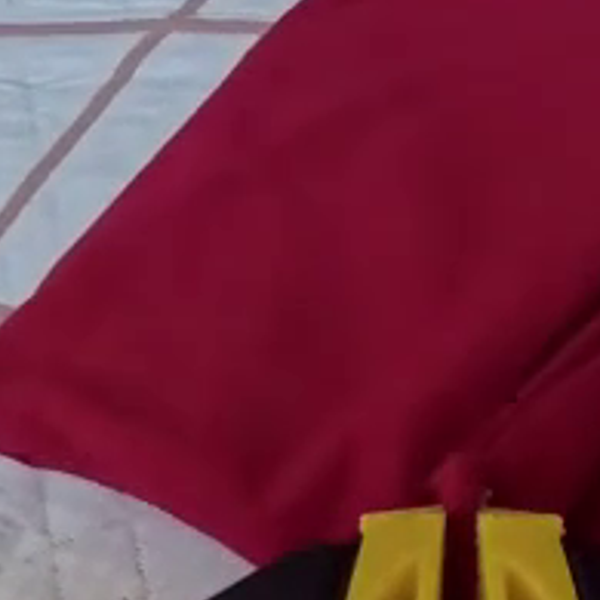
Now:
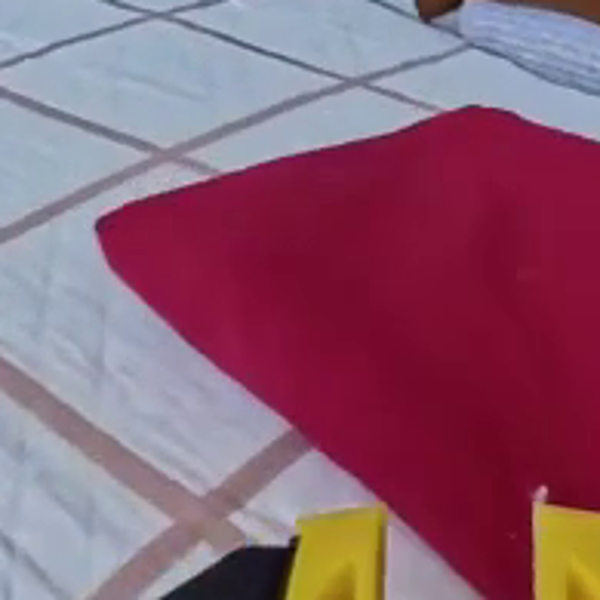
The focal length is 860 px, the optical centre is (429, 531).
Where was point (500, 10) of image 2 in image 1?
out of view
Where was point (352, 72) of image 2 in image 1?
out of view
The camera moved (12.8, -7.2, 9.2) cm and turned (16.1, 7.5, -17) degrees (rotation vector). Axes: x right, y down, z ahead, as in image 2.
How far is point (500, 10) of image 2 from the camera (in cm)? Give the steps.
Match in image 1: out of view, so can't triangulate
Depth ~ 63.8 cm
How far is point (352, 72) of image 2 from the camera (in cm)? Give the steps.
Match in image 1: out of view, so can't triangulate
Depth ~ 58.6 cm
